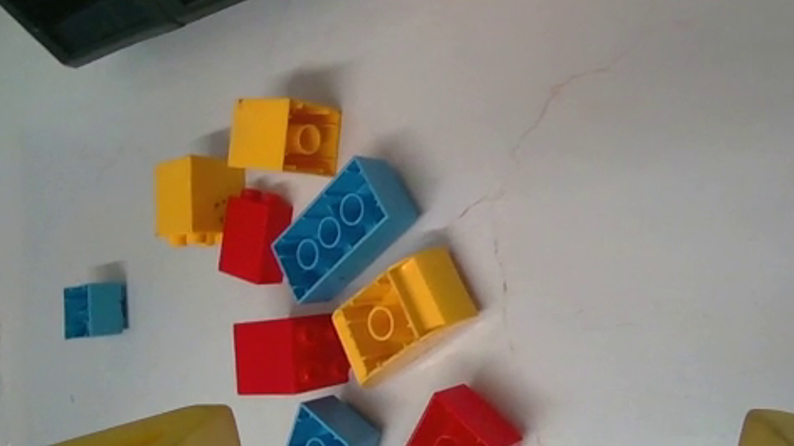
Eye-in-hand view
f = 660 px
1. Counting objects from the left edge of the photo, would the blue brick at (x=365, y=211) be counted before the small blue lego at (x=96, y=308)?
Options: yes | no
no
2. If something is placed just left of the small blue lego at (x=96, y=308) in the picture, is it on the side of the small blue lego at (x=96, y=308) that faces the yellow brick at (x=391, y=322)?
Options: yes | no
no
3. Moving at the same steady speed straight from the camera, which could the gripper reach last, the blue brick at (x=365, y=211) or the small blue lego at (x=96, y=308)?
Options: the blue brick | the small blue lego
the small blue lego
